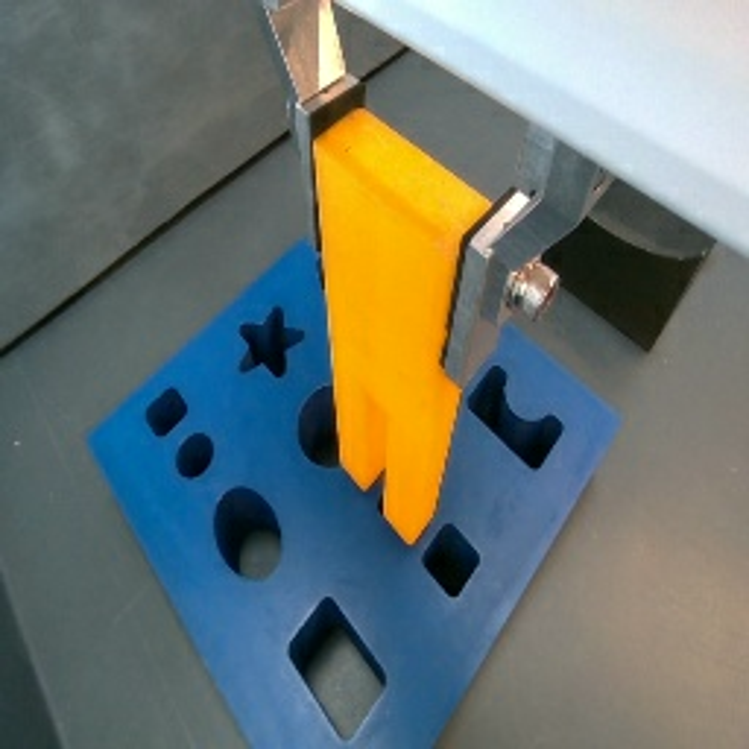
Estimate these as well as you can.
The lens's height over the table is 28.1 cm.
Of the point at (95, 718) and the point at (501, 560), the point at (501, 560) is higher.
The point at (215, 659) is 4.8 cm above the table.
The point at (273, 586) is 4.8 cm above the table.
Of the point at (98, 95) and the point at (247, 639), the point at (98, 95) is higher.
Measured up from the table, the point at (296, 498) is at 4.8 cm.
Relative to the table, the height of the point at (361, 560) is 4.8 cm.
